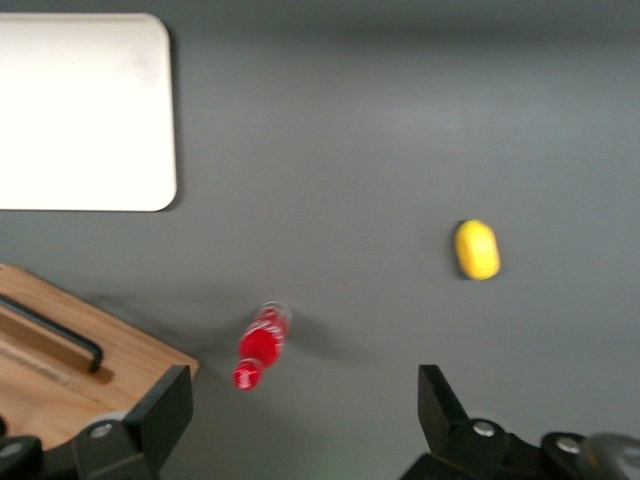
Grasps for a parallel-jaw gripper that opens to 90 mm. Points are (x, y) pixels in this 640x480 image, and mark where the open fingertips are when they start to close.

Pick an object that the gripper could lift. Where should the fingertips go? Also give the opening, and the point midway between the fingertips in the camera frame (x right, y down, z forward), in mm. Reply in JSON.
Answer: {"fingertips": [[453, 258], [496, 243]], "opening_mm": 64, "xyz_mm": [214, 15, 546]}

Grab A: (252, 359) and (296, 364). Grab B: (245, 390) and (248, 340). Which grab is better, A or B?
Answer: B

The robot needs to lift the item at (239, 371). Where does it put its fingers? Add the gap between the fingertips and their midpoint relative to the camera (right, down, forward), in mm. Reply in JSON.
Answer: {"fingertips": [[224, 360], [278, 368]], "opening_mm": 61, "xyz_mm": [-83, 141, 437]}

